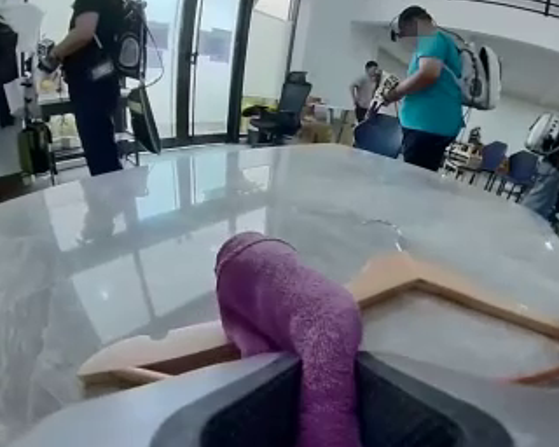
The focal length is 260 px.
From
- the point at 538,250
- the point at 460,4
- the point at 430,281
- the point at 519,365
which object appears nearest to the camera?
the point at 519,365

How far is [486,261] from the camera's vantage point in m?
0.264

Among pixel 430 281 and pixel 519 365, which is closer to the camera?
pixel 519 365

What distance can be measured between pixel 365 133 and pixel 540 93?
4.576m

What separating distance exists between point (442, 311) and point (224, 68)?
3.981m

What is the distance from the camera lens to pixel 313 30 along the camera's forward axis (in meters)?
3.666

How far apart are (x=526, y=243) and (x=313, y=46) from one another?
4564mm

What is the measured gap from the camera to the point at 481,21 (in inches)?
106.15

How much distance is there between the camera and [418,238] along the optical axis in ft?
0.993

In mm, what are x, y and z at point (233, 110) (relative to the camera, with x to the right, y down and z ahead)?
(-702, -1634, 3716)

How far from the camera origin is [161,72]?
2.795 m

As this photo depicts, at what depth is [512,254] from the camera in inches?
11.23

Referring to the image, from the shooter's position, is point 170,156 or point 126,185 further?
point 170,156

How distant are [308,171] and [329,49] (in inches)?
183.52

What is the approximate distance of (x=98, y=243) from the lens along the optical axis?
9.30 inches

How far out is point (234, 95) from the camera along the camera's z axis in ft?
11.877

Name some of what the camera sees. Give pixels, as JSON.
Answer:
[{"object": "hanger", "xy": [465, 294]}, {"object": "cloth", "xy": [290, 318]}]

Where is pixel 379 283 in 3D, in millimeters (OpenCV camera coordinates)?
(83, 51, 206)
